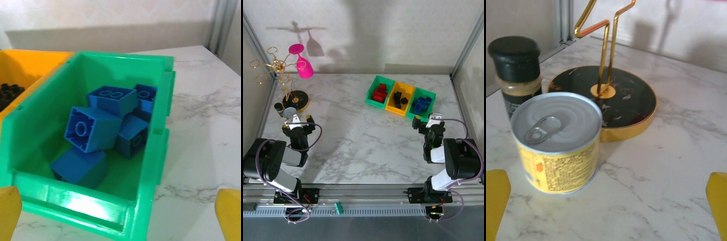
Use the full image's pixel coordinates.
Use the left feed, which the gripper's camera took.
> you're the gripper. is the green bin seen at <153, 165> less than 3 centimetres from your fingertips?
no
